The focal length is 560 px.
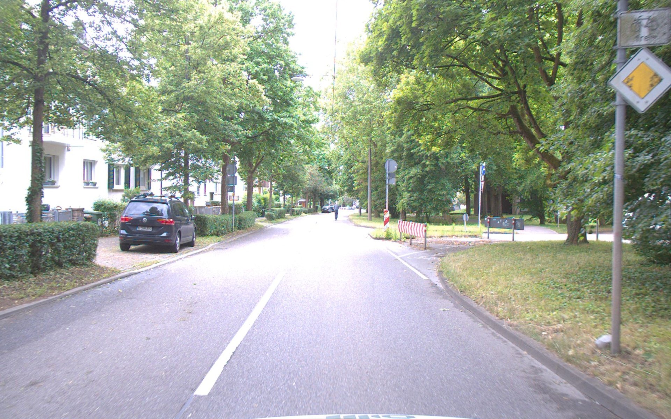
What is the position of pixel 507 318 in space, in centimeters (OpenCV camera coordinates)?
(219, 141, 741)

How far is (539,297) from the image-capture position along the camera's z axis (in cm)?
817

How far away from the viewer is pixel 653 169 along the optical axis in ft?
22.8

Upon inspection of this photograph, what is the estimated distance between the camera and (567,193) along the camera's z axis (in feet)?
31.9

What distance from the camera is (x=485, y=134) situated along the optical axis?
24.6 m

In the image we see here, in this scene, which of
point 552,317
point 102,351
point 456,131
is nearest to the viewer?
point 102,351

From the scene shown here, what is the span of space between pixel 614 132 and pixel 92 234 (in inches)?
401

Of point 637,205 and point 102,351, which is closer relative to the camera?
point 102,351

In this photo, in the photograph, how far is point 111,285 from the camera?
10.8 meters

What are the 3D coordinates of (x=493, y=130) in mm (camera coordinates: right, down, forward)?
(5514, -2597, 20415)

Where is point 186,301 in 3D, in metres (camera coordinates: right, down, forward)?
(-2.45, 1.45, 8.98)

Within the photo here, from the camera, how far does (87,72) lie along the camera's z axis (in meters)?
12.6

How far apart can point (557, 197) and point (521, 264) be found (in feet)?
9.93

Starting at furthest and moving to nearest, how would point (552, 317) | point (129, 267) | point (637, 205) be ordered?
point (129, 267), point (637, 205), point (552, 317)

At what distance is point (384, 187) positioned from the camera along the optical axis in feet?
179

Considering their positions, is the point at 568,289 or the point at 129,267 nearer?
the point at 568,289

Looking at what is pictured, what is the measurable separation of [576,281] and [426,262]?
21.1ft

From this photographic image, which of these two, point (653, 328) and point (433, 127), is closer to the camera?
point (653, 328)

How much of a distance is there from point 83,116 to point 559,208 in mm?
9971

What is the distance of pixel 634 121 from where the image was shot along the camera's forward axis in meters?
8.55

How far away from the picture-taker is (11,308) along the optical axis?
7.86 meters

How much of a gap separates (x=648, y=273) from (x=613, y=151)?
14.2 ft

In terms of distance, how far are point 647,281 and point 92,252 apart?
10.8m
